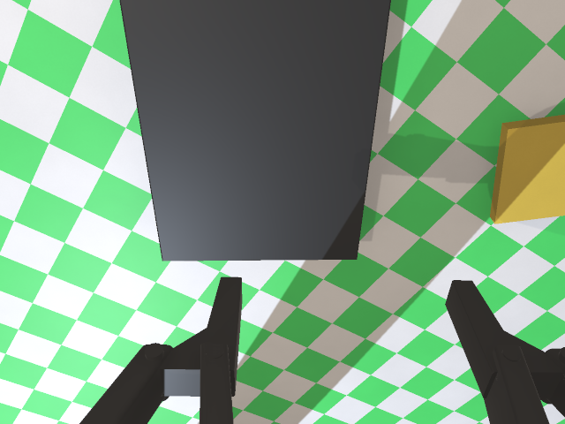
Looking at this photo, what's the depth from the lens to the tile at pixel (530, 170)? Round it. About 0.29 metres from the camera.
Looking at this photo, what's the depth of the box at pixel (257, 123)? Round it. About 0.24 metres from the camera.
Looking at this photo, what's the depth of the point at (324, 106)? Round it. About 0.24 metres from the camera.
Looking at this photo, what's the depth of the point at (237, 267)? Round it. About 0.33 metres from the camera.
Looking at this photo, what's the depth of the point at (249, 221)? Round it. About 0.28 metres from the camera.
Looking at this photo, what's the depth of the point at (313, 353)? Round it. About 0.39 metres from the camera.
